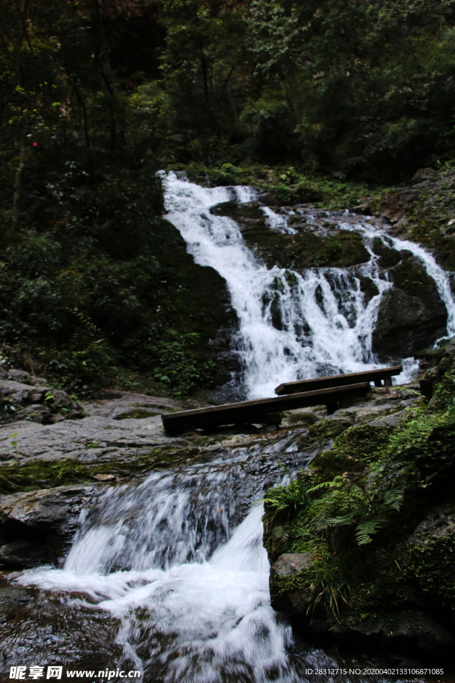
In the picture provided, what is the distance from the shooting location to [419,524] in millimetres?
2556

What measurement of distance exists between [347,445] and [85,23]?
54.1ft

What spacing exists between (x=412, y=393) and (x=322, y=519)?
423 cm

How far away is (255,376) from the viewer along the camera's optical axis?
10.9m

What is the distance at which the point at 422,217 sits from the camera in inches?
631

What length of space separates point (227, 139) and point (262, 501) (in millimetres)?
26469

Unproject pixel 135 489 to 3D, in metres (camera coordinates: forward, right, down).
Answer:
(4.65, -1.02, 1.65)

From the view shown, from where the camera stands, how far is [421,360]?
1009 cm

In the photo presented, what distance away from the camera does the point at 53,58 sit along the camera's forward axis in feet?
43.6

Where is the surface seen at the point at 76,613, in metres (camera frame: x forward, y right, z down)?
(3.28, -1.18, 2.13)

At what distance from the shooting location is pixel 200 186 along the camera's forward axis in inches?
787

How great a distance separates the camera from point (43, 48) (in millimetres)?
12987

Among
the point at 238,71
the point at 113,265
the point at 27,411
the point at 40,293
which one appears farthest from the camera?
the point at 238,71

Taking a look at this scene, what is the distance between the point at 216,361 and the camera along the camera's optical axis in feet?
37.3

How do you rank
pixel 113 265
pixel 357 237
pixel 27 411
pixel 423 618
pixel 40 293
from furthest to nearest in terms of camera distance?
1. pixel 357 237
2. pixel 113 265
3. pixel 40 293
4. pixel 27 411
5. pixel 423 618

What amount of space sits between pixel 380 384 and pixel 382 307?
341 cm

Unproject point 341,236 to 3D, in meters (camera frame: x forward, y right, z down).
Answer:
(14.60, 3.98, -3.66)

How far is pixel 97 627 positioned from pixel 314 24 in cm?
2882

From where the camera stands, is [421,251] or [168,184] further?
[168,184]

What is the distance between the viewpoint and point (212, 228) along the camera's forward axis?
16.3 m

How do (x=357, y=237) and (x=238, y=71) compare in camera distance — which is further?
(x=238, y=71)

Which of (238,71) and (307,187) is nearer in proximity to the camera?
(307,187)

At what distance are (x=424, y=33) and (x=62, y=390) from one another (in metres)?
25.2
